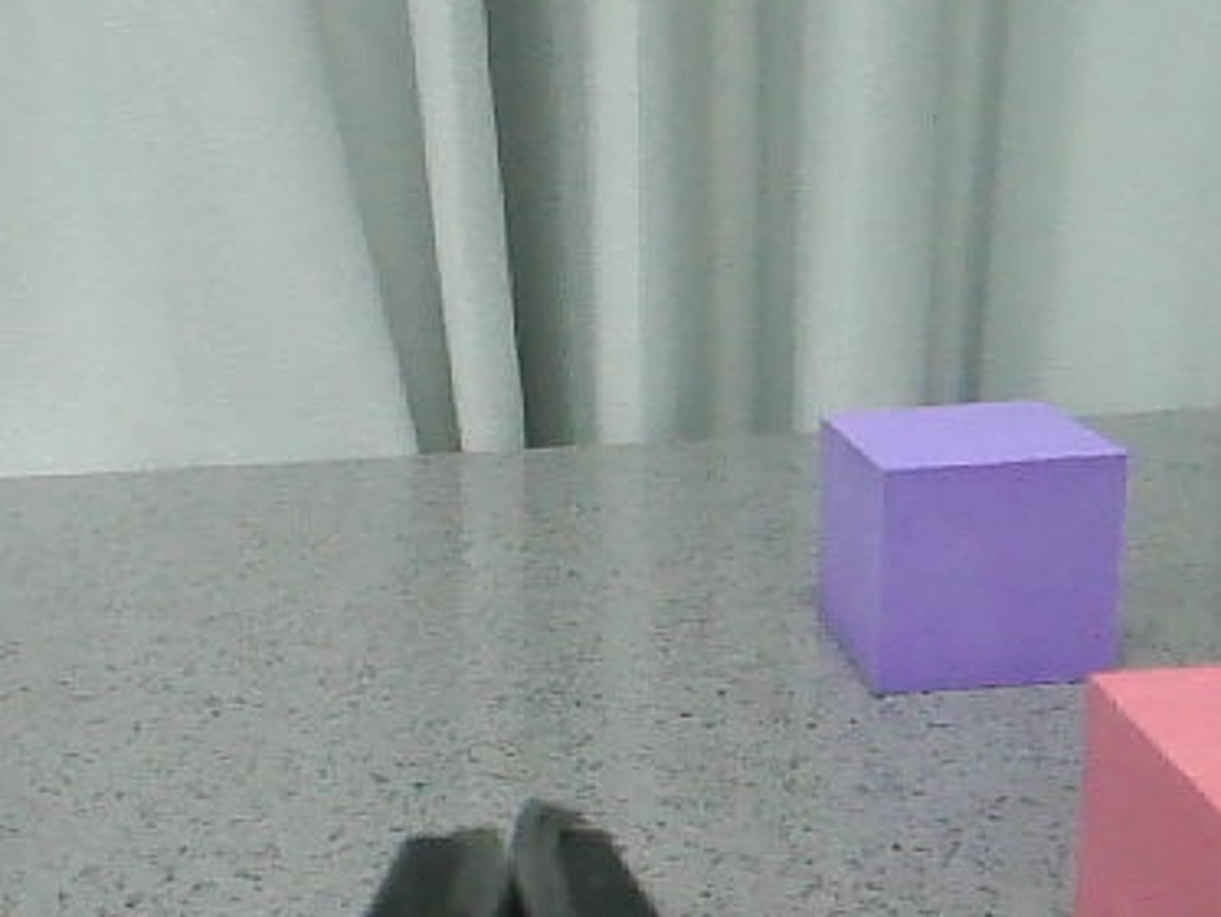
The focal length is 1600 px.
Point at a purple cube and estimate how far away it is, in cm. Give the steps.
Pixel: (967, 515)
Edge pixels: (823, 548), (1121, 548)
Span in pixels = 1121 − 823 = 298 px
Physical span ≈ 7.7 cm
Distance from the camera = focal length × physical span ÷ span in pixels = 1600 × 7.7 ÷ 298 = 41.3 cm
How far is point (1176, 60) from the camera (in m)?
0.63
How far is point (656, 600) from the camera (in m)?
0.48
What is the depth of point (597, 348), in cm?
66.4
